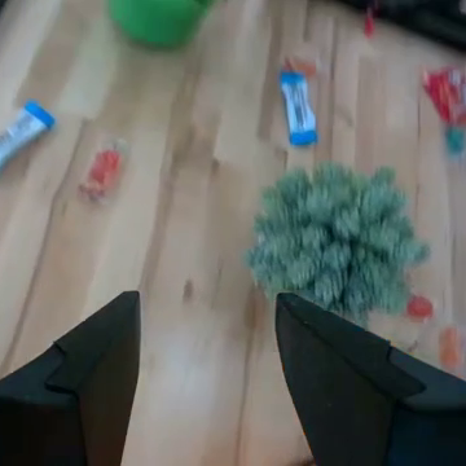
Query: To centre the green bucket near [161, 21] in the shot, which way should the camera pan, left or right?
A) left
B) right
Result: A)
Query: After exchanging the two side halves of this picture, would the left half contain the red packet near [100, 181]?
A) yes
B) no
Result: B)
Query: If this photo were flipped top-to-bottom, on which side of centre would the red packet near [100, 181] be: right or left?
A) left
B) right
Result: A)
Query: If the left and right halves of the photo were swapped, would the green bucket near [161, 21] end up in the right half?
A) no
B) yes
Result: B)
